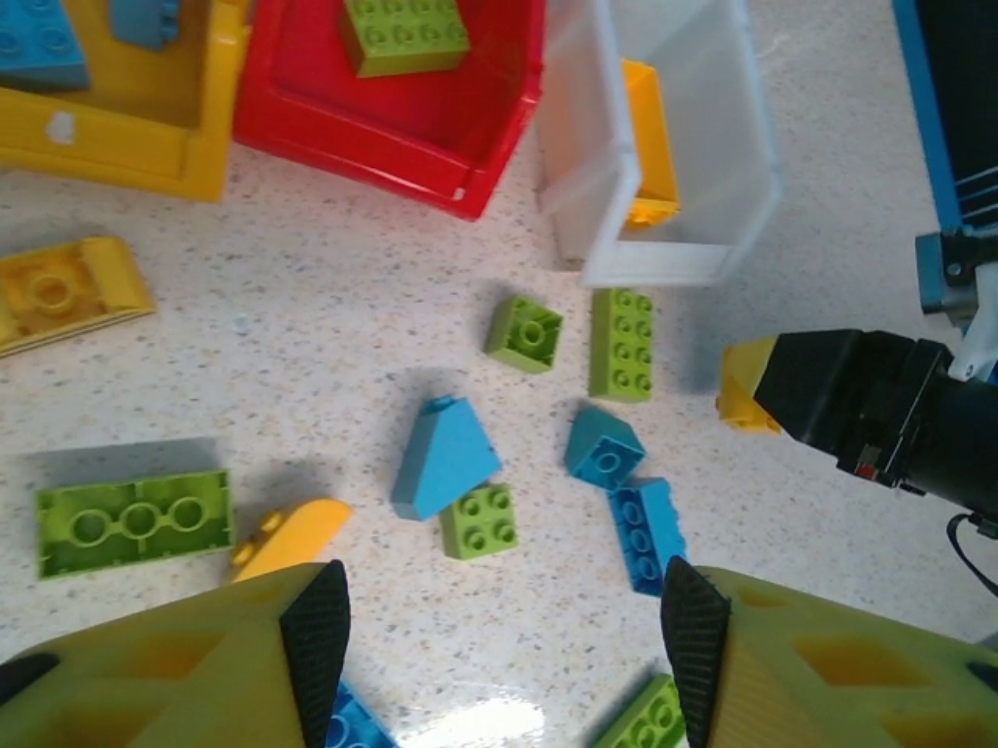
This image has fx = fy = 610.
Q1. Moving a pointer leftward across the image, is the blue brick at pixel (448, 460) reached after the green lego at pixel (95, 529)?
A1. no

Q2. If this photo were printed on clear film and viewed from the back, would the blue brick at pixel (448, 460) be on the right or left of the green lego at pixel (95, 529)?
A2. left

